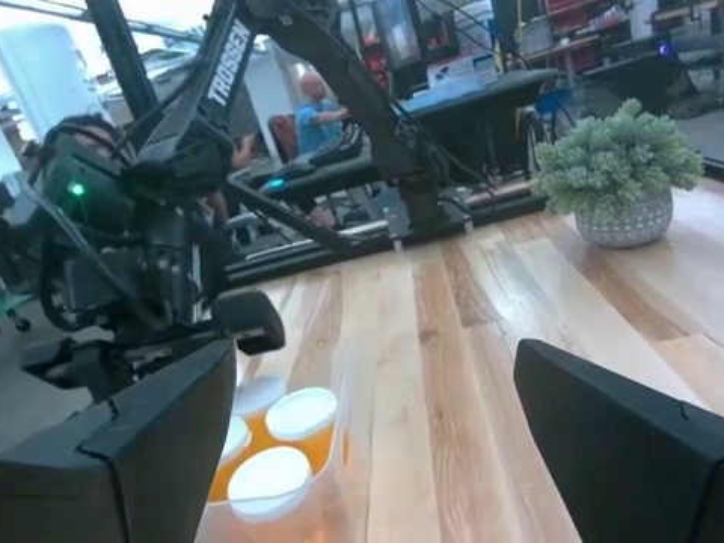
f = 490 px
1. Please work out how wide the white cap at column 273, row 475 is. Give it in mm.
44
2. Estimate the distance that separates the white cap at column 273, row 475 and the spiky green plant at column 625, row 157. Give it in mm.
419
3. Depth reading at the spiky green plant (mm)?
451
